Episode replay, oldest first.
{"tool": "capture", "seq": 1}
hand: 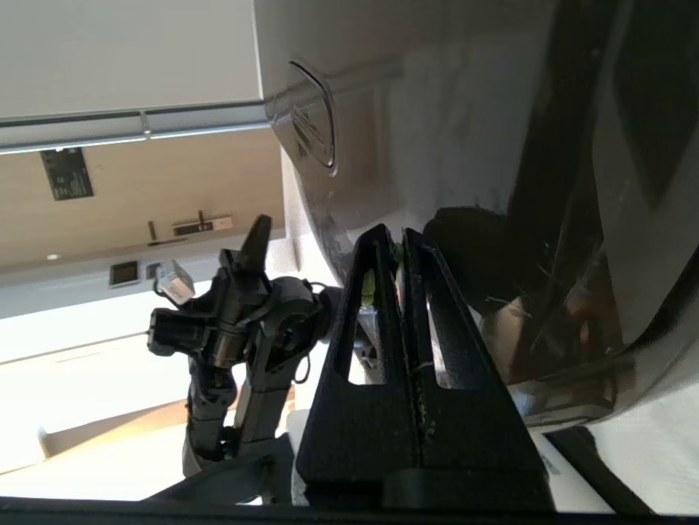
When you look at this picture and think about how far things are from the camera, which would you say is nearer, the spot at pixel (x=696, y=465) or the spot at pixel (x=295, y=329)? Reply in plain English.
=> The spot at pixel (x=696, y=465), I think.
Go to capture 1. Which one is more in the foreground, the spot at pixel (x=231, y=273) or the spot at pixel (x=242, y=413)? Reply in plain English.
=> It's the spot at pixel (x=231, y=273).
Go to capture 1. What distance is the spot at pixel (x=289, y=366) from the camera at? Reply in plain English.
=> Roughly 640mm from the viewpoint.
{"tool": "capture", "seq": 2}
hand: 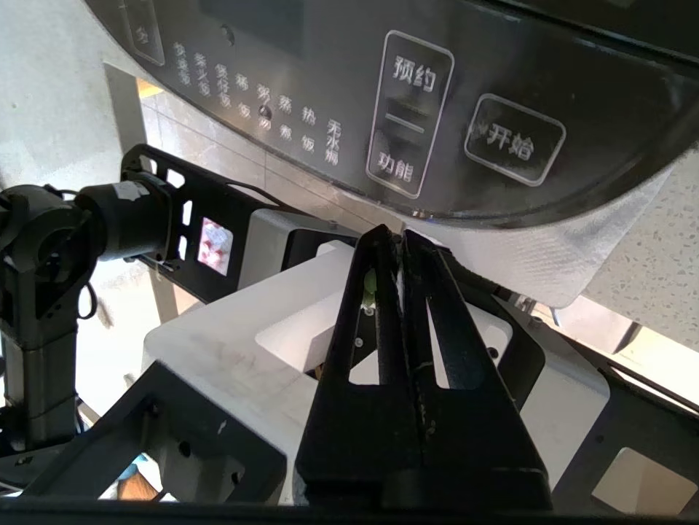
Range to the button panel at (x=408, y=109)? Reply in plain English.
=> Roughly 124mm.
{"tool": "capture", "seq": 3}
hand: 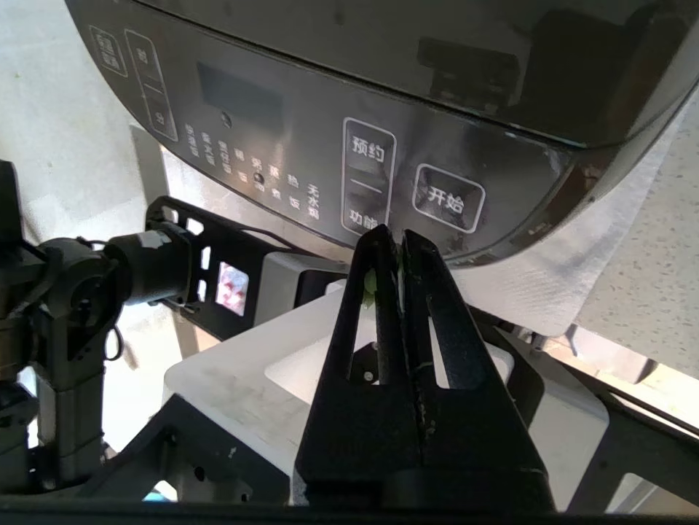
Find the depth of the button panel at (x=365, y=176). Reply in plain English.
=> Roughly 155mm from the viewpoint.
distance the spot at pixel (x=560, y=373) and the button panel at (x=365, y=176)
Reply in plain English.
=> Somewhere around 314mm.
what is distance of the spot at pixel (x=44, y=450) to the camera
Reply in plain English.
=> Looks like 528mm.
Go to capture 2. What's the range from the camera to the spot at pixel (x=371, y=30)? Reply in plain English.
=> Close to 116mm.
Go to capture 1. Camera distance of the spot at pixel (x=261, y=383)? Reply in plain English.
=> Close to 639mm.
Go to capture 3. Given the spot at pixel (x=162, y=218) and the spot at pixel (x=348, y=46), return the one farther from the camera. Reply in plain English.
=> the spot at pixel (x=162, y=218)
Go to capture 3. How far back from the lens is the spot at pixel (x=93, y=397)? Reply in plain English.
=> I'd say 536mm.
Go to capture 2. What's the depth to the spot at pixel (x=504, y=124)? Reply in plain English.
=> 111mm.
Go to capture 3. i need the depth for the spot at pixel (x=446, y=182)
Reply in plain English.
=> Approximately 138mm.
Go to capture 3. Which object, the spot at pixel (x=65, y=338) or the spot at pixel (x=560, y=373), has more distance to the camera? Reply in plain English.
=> My answer is the spot at pixel (x=65, y=338).
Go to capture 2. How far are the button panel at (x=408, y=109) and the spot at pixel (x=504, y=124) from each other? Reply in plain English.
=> The distance is about 26mm.
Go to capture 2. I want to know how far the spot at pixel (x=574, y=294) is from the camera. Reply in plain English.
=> I'd say 340mm.
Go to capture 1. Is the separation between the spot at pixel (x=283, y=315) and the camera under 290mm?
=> No
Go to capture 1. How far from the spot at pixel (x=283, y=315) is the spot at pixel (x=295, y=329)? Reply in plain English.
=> Best guess: 33mm.
